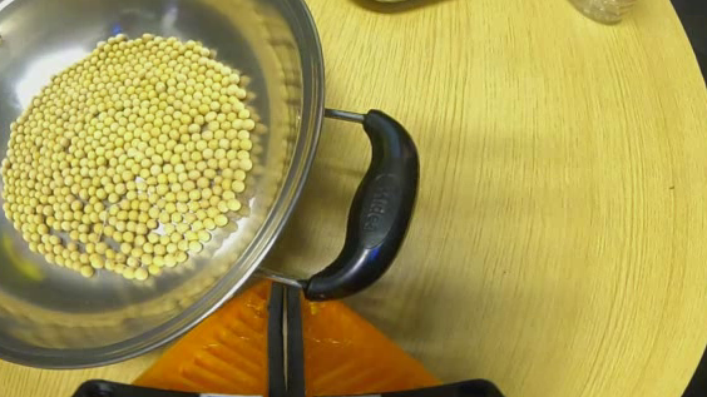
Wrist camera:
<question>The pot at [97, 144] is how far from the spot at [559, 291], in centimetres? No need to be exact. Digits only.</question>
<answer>25</answer>
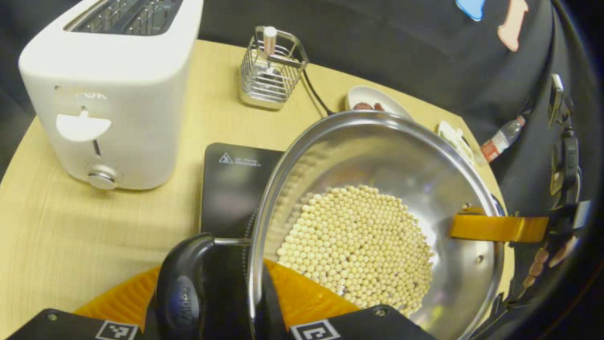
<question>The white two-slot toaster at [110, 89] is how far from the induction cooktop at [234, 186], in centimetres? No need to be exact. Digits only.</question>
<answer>15</answer>
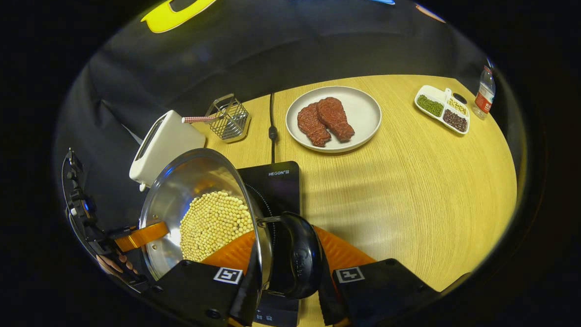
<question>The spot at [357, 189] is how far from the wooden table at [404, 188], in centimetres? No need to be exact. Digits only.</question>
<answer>8</answer>
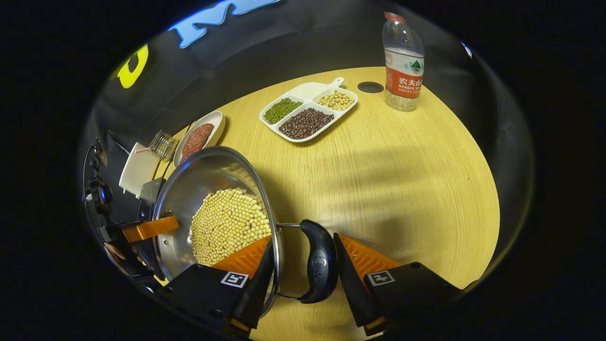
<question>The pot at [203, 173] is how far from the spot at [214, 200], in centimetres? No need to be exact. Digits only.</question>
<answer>5</answer>
